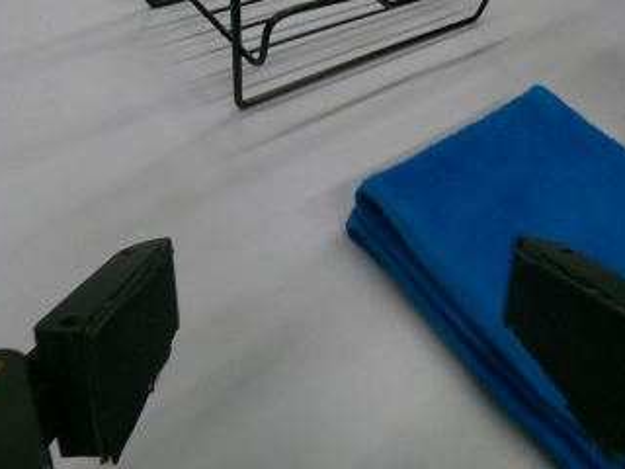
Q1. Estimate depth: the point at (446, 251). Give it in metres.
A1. roughly 0.168 metres

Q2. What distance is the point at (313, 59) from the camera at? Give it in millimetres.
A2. roughly 253 millimetres

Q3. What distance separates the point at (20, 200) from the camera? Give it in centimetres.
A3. roughly 17.3 centimetres

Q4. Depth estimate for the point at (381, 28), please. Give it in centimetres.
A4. roughly 28.1 centimetres

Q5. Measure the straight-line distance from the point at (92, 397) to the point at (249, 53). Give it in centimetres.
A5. roughly 21.3 centimetres

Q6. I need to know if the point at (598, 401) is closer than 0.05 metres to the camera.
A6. nope

